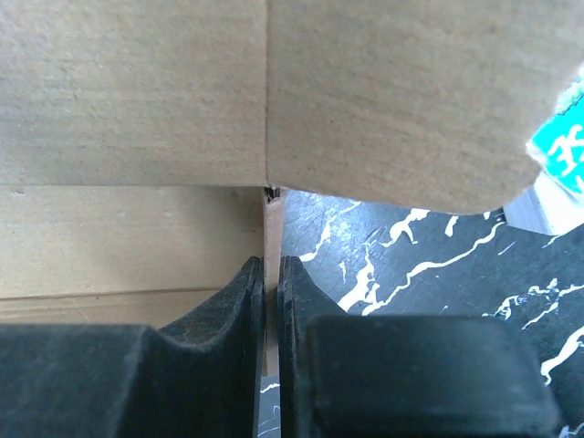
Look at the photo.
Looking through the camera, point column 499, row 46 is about 5.2 cm away.
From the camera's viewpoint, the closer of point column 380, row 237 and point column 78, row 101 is point column 78, row 101.
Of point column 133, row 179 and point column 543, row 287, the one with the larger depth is point column 543, row 287.
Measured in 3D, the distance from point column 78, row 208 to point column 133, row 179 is 9.6 cm.
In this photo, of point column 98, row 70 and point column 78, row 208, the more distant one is point column 78, row 208.
